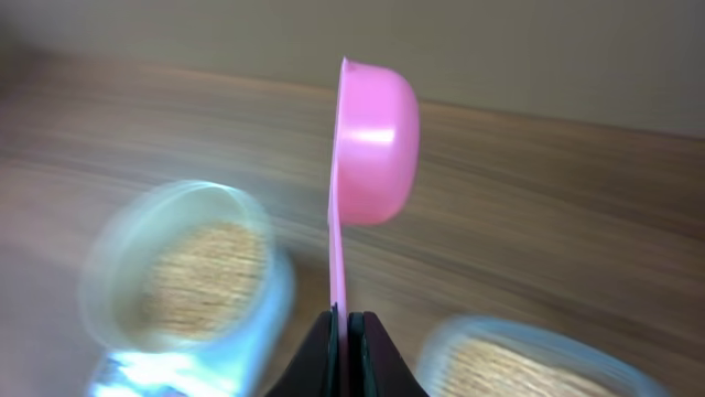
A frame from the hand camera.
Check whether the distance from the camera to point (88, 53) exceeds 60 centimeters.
Yes

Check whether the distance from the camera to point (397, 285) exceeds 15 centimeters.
Yes

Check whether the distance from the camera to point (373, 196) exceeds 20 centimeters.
No

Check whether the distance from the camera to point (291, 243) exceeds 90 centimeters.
No

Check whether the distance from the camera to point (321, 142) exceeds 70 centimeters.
No

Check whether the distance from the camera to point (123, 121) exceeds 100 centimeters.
No

